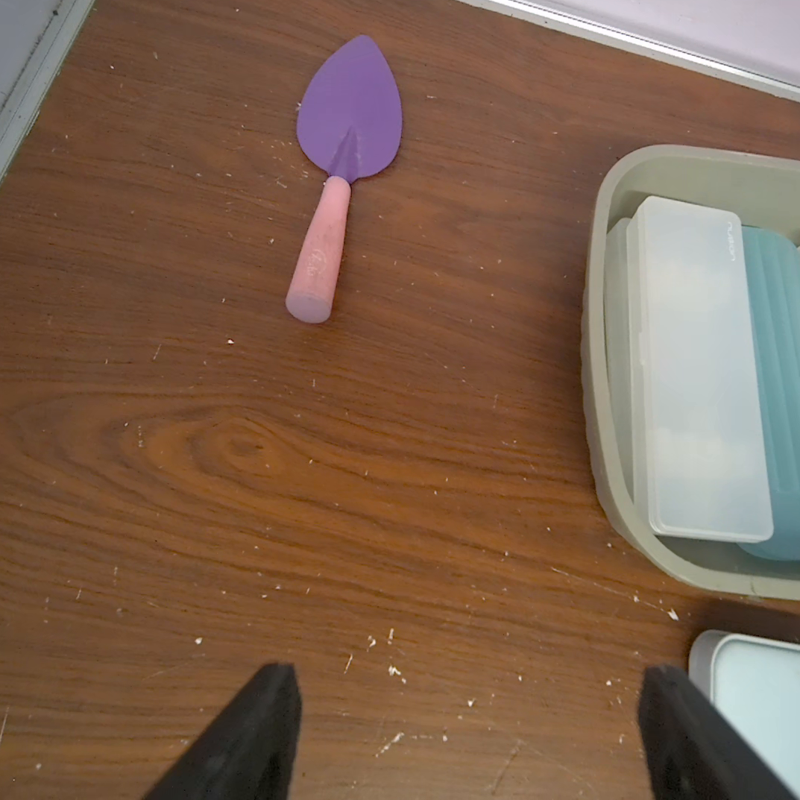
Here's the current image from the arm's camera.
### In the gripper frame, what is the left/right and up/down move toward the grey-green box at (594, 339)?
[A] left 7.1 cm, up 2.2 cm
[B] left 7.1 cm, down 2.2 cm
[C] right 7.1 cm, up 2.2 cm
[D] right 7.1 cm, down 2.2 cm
D

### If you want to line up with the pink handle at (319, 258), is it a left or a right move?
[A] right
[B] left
B

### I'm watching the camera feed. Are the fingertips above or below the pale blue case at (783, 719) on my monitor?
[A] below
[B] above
B

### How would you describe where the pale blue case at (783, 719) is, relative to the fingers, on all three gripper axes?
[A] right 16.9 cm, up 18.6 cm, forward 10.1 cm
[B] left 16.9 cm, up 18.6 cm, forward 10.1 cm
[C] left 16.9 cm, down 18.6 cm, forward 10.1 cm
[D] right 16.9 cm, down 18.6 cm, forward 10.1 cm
D

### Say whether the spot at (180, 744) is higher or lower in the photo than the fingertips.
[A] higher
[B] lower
B

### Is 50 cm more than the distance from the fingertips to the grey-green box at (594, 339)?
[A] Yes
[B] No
A

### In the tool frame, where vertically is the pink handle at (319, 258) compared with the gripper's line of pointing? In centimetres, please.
Up 1.1 cm.

